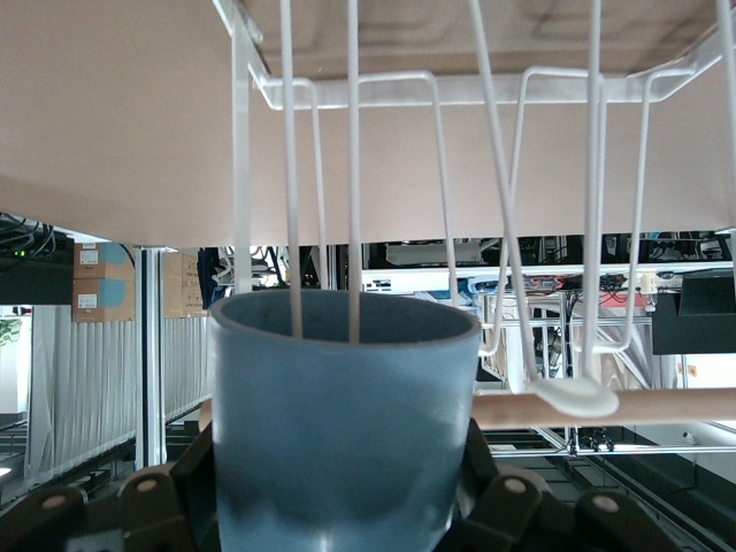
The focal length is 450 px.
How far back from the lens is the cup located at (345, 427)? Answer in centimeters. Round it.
Looks like 10 cm.
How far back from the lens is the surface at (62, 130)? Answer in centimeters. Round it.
Looks like 31 cm.
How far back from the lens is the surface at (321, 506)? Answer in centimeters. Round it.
Looks like 10 cm.
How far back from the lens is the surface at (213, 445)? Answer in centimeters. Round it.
Looks like 13 cm.
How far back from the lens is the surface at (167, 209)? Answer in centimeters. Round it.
Looks like 55 cm.
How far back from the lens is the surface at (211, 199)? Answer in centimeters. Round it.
Looks like 51 cm.
